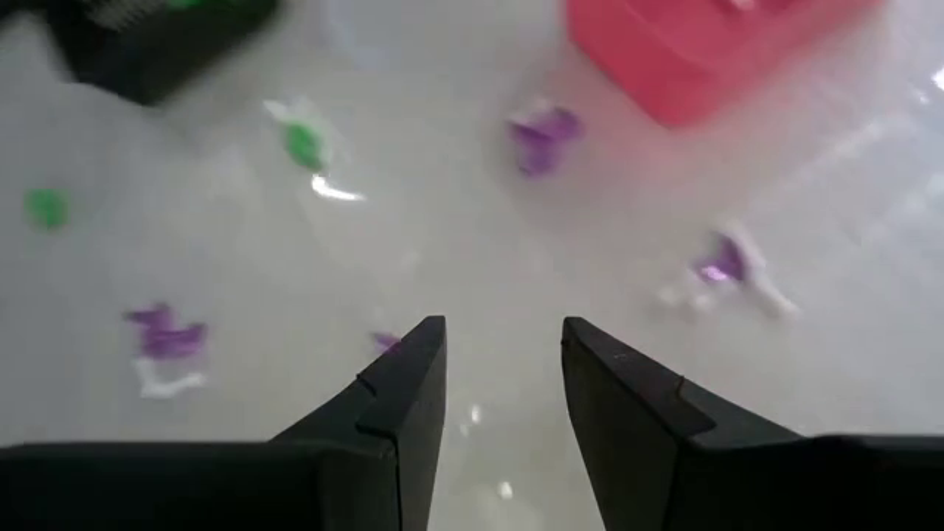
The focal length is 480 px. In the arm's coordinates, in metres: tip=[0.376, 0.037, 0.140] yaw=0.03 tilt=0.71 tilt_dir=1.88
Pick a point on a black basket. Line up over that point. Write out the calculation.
Black basket: at (136, 44)
Where the gripper would land: (559, 386)
Error right in the image: about -0.252 m
Error up in the image: about 0.213 m
Image right, in the arm's axes = (cos(yaw), sin(yaw)) = (cos(0.03), sin(0.03)) = (1.000, 0.030)
Image up, in the arm's axes = (-sin(yaw), cos(yaw)) = (-0.030, 1.000)
Move = error right * image right + error up * image up = -0.252 * (1.000, 0.030) + 0.213 * (-0.030, 1.000) = (-0.258, 0.205) m
Goal = tip + move = (0.376, 0.037) + (-0.258, 0.205) = (0.118, 0.242) m
Distance to move = sqrt((-0.258)^2 + 0.205^2) = 0.330 m
Lined up already (within 0.02 m)? 0.330 >= 0.02, so no
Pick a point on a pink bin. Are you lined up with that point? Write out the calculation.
Pink bin: at (670, 46)
Where the gripper would land: (559, 386)
Error right in the image: about 0.061 m
Error up in the image: about 0.144 m
Image right, in the arm's axes = (cos(yaw), sin(yaw)) = (cos(0.03), sin(0.03)) = (1.000, 0.030)
Image up, in the arm's axes = (-sin(yaw), cos(yaw)) = (-0.030, 1.000)
Move = error right * image right + error up * image up = 0.061 * (1.000, 0.030) + 0.144 * (-0.030, 1.000) = (0.057, 0.146) m
Goal = tip + move = (0.376, 0.037) + (0.057, 0.146) = (0.433, 0.183) m
Distance to move = sqrt(0.057^2 + 0.146^2) = 0.157 m
Lined up (within 0.02 m)? 0.157 >= 0.02, so no
